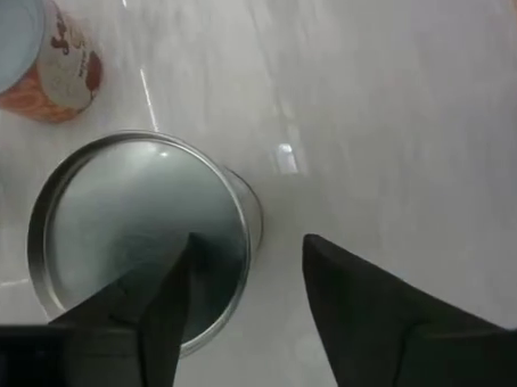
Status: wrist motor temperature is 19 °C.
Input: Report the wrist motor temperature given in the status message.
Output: 19 °C
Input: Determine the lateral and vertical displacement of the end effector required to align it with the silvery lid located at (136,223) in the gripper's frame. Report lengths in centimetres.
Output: 3.2cm left and 1.0cm up
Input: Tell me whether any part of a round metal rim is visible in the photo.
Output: Yes, a round metal rim is visible.
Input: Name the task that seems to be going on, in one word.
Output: Grasping
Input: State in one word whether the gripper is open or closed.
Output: Open
